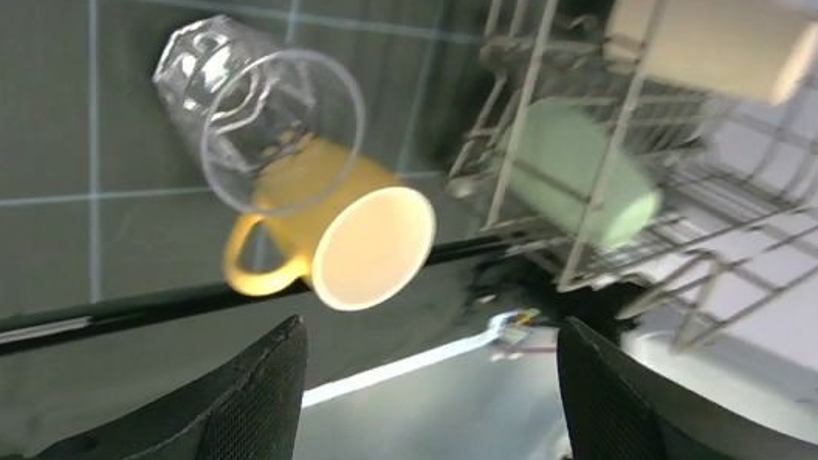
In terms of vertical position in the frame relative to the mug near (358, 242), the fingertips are further down.
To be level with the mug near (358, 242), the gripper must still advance 140mm.
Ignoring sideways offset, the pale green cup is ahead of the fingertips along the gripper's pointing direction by 248mm.
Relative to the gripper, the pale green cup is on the right.
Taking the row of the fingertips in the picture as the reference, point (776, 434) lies below it.
